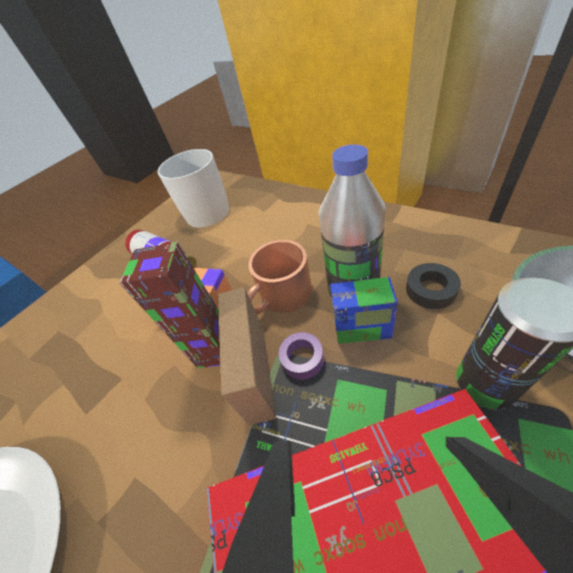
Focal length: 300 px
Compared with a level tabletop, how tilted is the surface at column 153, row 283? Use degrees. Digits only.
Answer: 90
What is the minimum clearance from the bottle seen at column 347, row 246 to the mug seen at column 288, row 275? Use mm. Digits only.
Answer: 23
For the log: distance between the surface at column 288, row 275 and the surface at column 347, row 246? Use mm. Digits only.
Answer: 88
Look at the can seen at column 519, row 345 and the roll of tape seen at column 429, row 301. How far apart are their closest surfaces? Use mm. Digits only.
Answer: 70
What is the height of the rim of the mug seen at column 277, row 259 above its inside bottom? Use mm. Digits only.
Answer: 61
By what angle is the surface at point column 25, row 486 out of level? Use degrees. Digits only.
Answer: 20
